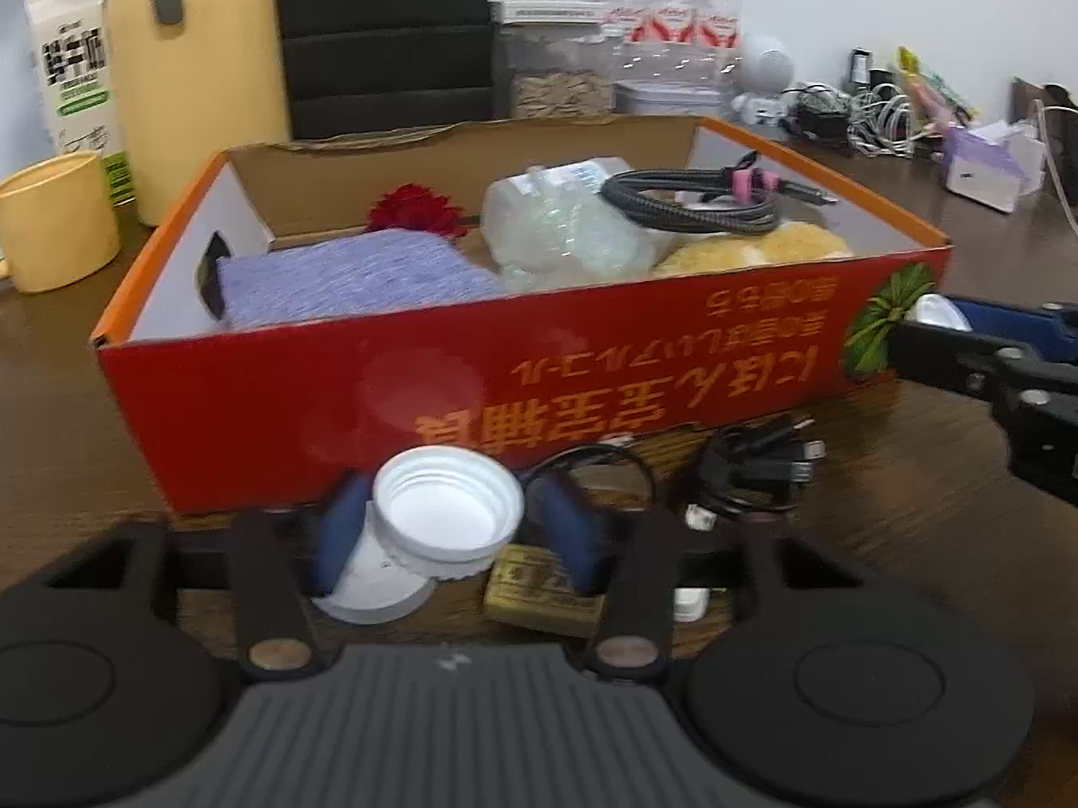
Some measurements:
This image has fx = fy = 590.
Were the photo reflected across its horizontal midline, where would the jug end up, left or right?
A: right
B: left
B
If the jug is dragged toward the flat white lid, which side of the jug trails, right or left?
A: right
B: left
B
If this shot were displayed mirrored, like a selfie preview, is the white screw cap near (448, 508) on the right or left of the yellow mug?
A: right
B: left
B
Gust hitting the yellow mug on its centre-facing side: would it move right or left in the photo?
A: left
B: right
A
A caption banner slides in from one edge of the photo. From which edge, top or bottom, must it come to cover the flat white lid before the yellow mug?
A: top
B: bottom
B
In a depth image where larger numbers mean farther from the camera, which would have the larger value, the flat white lid or the yellow mug?
A: the flat white lid
B: the yellow mug
B
